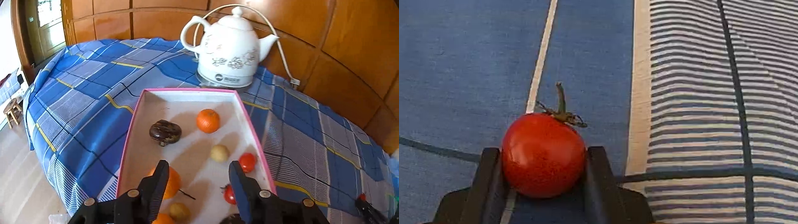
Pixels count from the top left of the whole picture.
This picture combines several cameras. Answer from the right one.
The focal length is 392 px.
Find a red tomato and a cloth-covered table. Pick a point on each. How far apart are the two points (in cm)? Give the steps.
Red tomato: at (543, 162), depth ≈ 10.9 cm
Cloth-covered table: at (741, 7), depth ≈ 16.0 cm
Gap across the image ≈ 10.5 cm
Depth gap = 16.0 - 10.9 = 5.1 cm
Total distance = sqrt(gap across the image^2 + depth gap^2) = sqrt(10.5^2 + 5.1^2) = 11.7 cm
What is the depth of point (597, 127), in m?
0.132
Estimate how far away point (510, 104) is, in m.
0.143
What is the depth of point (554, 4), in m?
0.174
